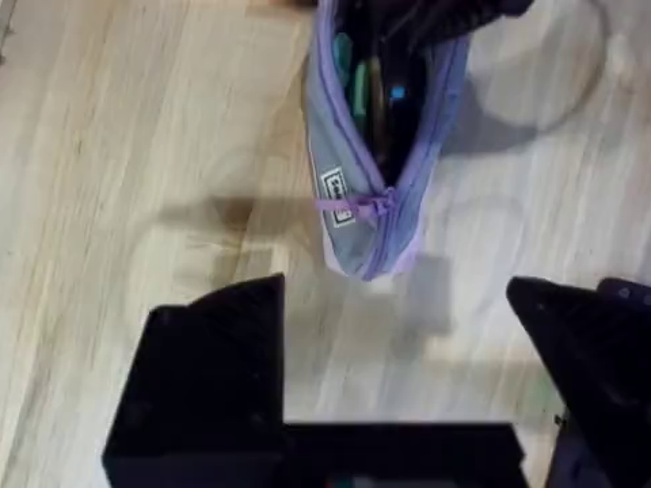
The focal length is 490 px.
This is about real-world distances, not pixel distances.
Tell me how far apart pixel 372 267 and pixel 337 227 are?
1.51 inches

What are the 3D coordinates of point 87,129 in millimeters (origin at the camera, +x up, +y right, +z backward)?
(92, -190, -383)

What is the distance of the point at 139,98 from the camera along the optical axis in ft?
1.27

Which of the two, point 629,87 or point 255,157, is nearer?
point 255,157

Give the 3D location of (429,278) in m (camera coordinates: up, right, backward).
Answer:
(-0.028, 0.083, -0.407)

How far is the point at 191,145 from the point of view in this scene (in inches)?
15.37

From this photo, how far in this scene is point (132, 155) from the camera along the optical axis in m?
0.39

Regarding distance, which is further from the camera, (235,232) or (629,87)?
(629,87)

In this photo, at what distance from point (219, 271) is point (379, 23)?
0.21m

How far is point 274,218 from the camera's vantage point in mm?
396

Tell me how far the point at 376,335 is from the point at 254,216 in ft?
0.45

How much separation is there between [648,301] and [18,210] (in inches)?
19.96

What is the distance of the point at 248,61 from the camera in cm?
39.5

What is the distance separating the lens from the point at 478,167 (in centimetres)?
41.2

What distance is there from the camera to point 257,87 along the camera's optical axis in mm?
395

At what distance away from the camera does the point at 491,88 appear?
41.3 cm

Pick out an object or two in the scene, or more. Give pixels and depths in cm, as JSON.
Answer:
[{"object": "bag", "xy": [379, 136], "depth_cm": 33.3}]
